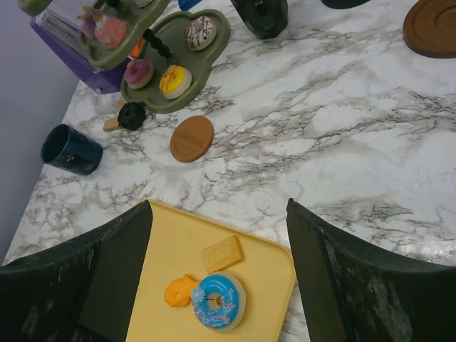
Query: camera to the doughnut located at (219, 296) distance pls
Report lengths in m. Answer in JSON.
Result: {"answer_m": 0.344}
Query: Check whether the doughnut located at (219, 296) measures more than 0.1 m from side to side. Answer in JSON.
Result: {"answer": false}
